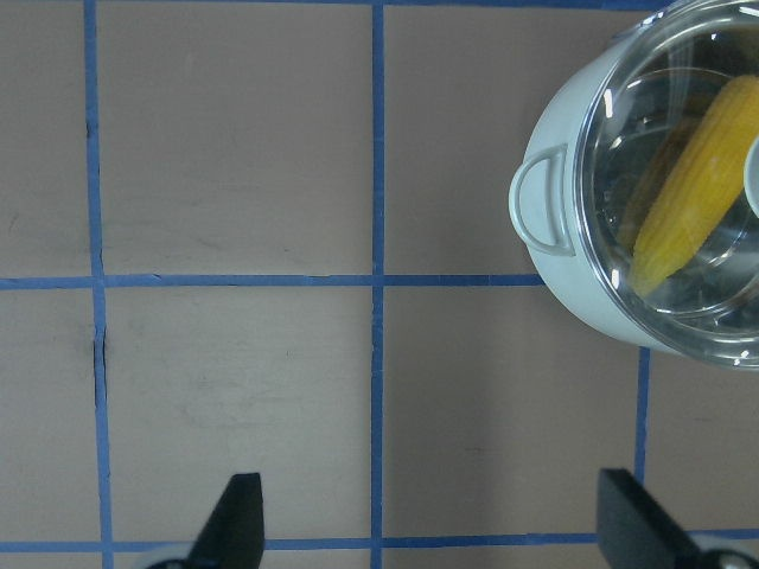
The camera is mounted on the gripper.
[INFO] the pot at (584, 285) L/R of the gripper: right
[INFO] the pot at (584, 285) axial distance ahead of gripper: 0.216 meters
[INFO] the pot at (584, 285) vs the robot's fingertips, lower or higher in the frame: higher
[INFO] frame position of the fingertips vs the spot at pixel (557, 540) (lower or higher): higher
